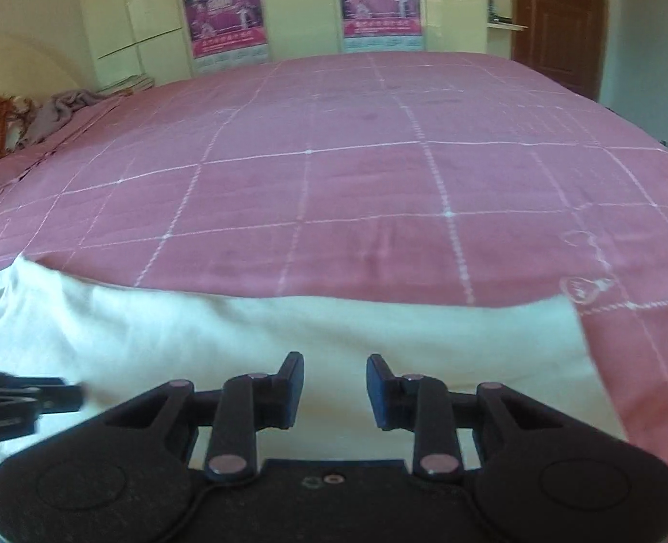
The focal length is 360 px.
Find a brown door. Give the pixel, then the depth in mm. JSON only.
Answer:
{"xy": [560, 12], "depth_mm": 1594}

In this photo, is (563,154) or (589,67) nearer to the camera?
(563,154)

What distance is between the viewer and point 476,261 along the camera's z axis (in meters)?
0.276

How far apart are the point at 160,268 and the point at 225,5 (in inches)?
66.49

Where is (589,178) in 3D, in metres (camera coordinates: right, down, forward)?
(0.317, -0.117, 0.353)

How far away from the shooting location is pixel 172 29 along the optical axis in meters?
1.380

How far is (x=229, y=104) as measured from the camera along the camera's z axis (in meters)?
0.712

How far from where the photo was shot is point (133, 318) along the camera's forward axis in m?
0.253

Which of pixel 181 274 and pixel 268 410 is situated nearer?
pixel 268 410

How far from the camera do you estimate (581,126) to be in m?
0.466

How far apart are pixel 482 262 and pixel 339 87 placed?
585mm

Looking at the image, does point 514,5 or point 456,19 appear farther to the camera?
point 514,5

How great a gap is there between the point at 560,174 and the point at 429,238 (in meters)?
0.223

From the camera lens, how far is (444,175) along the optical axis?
377mm

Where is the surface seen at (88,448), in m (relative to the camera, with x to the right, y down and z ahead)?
(-0.048, 0.034, 0.051)

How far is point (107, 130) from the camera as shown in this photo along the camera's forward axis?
2.556 ft

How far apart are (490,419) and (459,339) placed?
146 mm

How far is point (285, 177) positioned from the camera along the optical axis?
0.404 m
